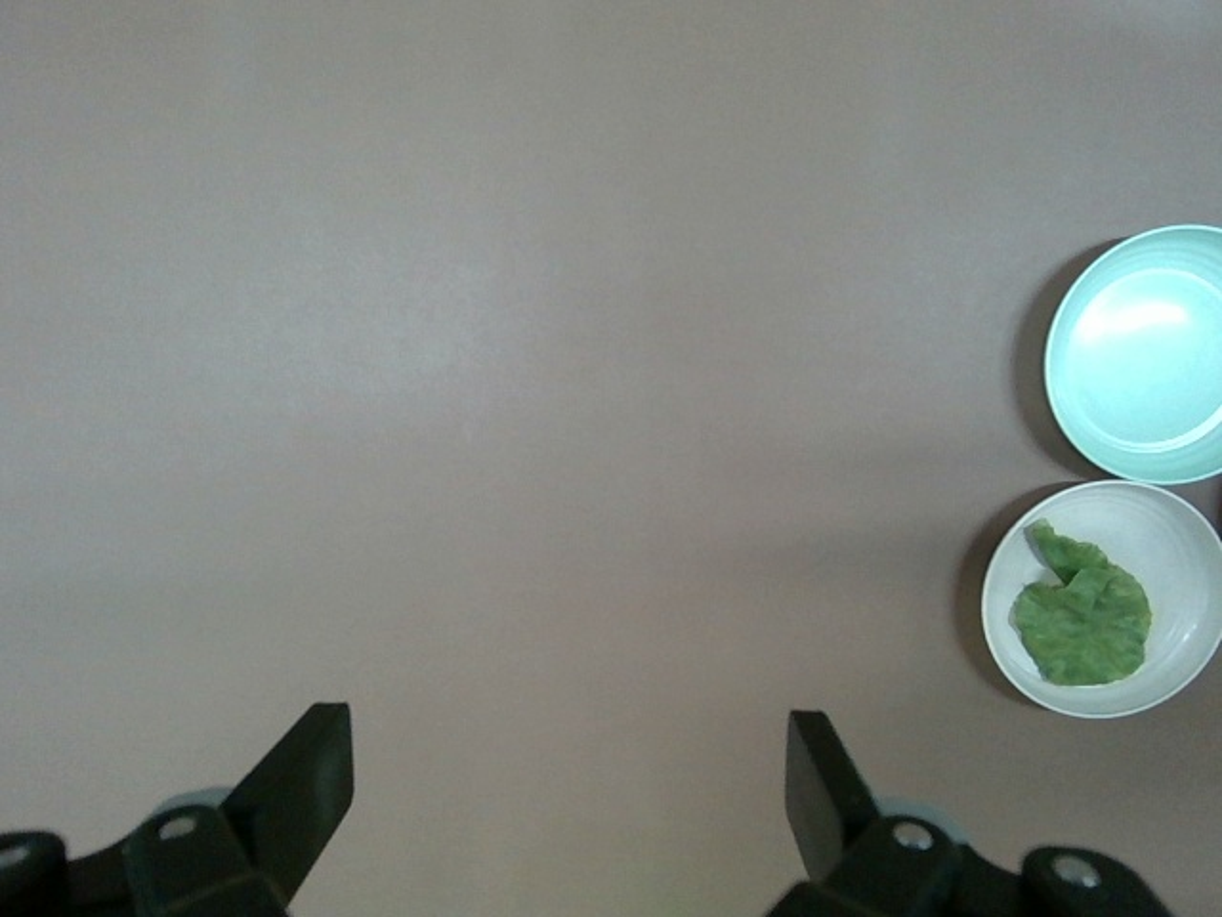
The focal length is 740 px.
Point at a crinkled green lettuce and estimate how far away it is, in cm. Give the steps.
Location: (1083, 625)
Edge pixels: (1068, 684), (1095, 546)
Size in the image = sqrt((1095 - 1068)^2 + (684 - 546)^2) = 141 px
Real size ≈ 12.0 cm
Depth = focal length * real size / size in the image = 740 * 12.0 / 141 = 63.0 cm
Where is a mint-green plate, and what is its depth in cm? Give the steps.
Location: (1135, 335)
Edge pixels: (1133, 237), (1133, 478)
Size in the image = 478 - 237 = 241 px
Real size ≈ 18.6 cm
Depth = focal length * real size / size in the image = 740 * 18.6 / 241 = 57.1 cm
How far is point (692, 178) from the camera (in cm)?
58.1
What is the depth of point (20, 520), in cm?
63.0
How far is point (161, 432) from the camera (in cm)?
61.7
